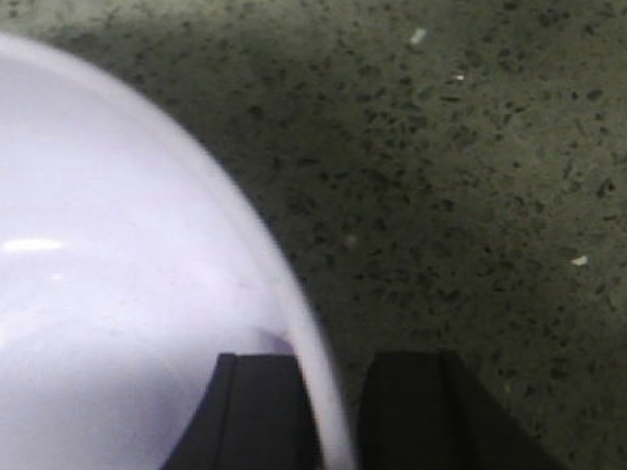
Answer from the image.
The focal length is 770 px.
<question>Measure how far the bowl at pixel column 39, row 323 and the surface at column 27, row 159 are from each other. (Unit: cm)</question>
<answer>3.8 cm</answer>
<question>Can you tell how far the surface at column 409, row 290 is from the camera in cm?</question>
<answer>15.2 cm</answer>
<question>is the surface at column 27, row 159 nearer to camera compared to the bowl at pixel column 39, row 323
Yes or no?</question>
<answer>yes</answer>
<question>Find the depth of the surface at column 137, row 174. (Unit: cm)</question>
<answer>13.2 cm</answer>
